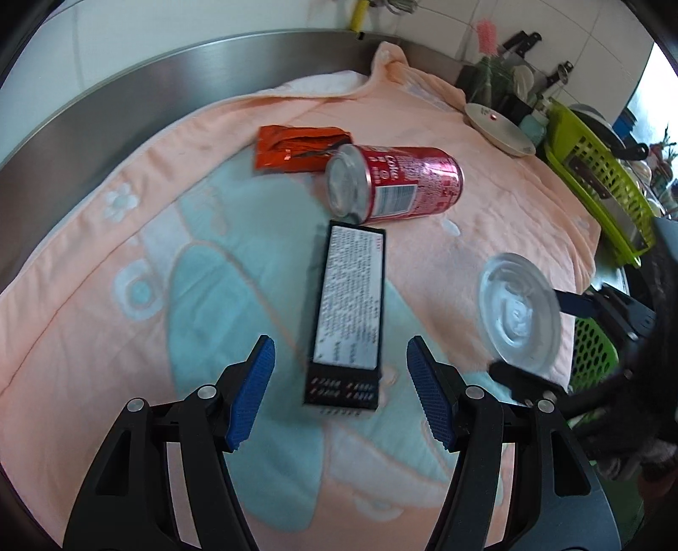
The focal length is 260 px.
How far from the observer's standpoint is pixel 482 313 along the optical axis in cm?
14.1

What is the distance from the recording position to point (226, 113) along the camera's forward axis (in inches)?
9.07

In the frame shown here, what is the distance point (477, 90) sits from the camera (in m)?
0.461

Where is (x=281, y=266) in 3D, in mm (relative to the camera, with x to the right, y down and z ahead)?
(-42, -6, 183)

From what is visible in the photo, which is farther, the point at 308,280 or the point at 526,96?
the point at 526,96

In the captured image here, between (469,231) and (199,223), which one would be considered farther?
(469,231)

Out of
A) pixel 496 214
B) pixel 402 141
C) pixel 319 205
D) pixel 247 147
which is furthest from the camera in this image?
pixel 402 141

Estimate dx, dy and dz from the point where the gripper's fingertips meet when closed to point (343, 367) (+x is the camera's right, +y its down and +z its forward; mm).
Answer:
(2, 17, 9)

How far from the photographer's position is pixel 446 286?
8.03 inches

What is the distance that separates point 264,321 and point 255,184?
12.9 cm

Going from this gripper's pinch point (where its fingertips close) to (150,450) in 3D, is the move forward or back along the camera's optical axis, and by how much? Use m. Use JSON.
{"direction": "back", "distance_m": 0.086}

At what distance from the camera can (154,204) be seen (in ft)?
0.584

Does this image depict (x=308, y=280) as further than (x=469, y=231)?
No

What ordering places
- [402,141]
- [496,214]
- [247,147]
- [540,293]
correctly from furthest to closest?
1. [402,141]
2. [496,214]
3. [247,147]
4. [540,293]

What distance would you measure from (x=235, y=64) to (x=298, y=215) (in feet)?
0.697

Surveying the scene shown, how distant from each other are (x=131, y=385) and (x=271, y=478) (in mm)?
104

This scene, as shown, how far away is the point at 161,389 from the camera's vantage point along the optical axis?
0.121 meters

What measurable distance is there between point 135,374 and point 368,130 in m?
0.355

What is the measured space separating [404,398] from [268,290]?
11.6cm

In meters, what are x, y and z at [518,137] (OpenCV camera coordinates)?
(0.402, -0.311, 0.432)

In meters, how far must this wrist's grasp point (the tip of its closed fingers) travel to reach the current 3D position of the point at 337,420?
0.053

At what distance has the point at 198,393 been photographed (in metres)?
0.069

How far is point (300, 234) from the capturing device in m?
0.201

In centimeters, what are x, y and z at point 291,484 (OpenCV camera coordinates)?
(-2.8, 12.1, 11.2)

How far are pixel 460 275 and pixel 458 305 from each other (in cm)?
3.1

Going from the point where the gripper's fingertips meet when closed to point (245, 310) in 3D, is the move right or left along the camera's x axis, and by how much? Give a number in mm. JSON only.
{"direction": "left", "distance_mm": 62}

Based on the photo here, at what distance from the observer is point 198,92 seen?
0.656 ft
